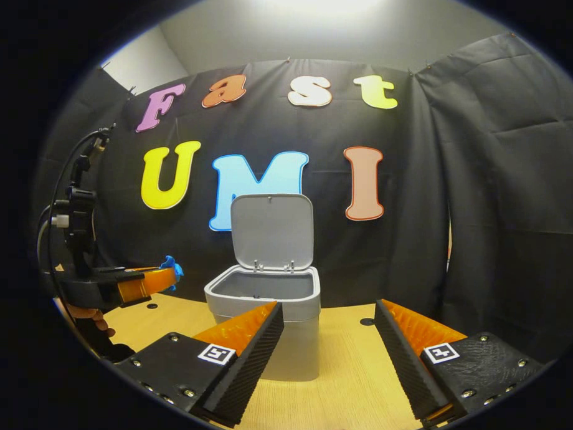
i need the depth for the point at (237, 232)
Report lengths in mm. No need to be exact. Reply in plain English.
The depth of the point at (237, 232) is 483 mm.
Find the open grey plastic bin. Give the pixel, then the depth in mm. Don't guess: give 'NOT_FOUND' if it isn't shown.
(302, 338), 291 mm
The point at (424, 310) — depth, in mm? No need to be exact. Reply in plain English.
Seen from the camera, the point at (424, 310) lies at a depth of 632 mm.
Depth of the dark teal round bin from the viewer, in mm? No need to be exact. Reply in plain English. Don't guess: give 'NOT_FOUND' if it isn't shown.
NOT_FOUND
